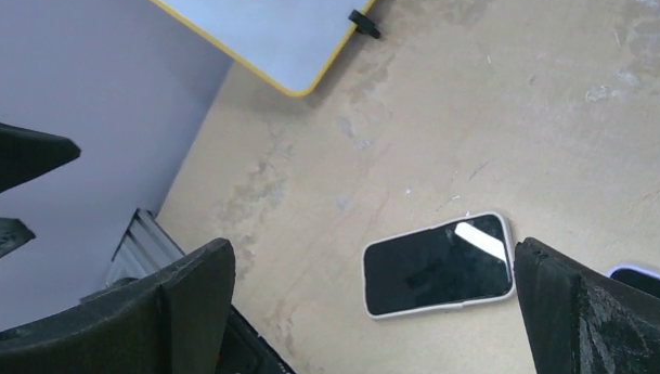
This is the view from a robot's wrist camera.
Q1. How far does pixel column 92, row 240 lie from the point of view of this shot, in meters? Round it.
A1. 0.77

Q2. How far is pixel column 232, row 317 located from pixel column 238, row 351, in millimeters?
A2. 46

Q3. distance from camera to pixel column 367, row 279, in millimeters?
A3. 457

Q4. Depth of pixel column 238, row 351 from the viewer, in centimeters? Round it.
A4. 55

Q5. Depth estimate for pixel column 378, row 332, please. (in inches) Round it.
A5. 17

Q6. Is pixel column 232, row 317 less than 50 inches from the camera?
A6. yep

